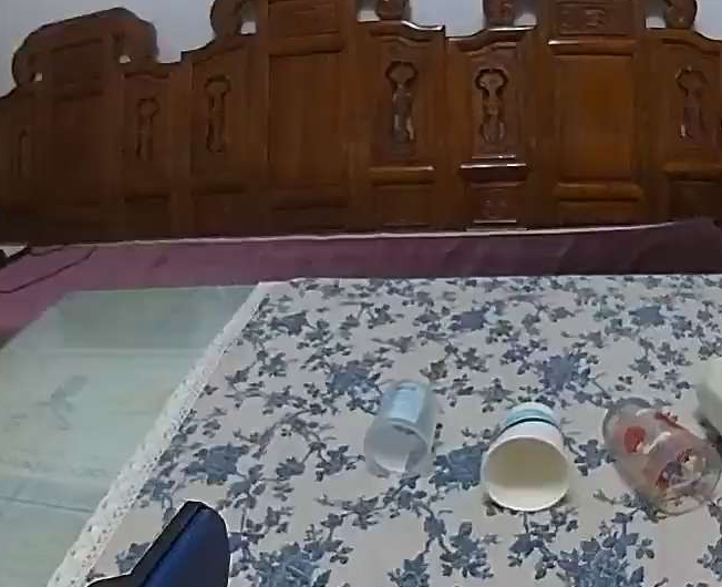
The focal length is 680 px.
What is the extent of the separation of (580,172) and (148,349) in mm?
1100

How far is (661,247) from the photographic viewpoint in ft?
4.44

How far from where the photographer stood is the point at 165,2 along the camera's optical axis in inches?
67.90

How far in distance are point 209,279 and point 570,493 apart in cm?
105.5

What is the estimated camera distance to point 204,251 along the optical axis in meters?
1.62

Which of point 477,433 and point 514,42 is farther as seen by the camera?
point 514,42

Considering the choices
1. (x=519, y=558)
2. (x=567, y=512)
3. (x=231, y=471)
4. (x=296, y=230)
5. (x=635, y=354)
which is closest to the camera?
(x=519, y=558)

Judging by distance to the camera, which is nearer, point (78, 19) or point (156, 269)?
point (156, 269)

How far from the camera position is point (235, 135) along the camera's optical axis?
1720 millimetres

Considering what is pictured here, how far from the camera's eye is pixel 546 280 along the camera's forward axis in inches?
38.07

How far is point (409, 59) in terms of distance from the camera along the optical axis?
1600 millimetres

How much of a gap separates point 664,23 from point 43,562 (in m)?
1.64

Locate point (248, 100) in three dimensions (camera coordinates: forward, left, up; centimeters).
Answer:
(170.1, 30.3, 49.3)

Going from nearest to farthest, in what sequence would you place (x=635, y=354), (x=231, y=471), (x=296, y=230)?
(x=231, y=471) → (x=635, y=354) → (x=296, y=230)

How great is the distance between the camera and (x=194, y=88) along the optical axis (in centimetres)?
172.9

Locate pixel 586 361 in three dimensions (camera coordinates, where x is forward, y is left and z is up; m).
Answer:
(0.737, -0.253, -0.077)

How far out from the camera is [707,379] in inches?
22.41

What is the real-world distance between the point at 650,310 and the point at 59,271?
4.504ft

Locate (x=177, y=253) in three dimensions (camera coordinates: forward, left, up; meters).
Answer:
(1.638, 0.455, 0.099)

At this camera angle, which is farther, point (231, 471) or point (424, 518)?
point (231, 471)

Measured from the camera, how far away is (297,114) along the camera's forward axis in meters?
1.68

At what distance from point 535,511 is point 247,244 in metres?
1.25

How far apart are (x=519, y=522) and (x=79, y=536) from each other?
0.38 metres
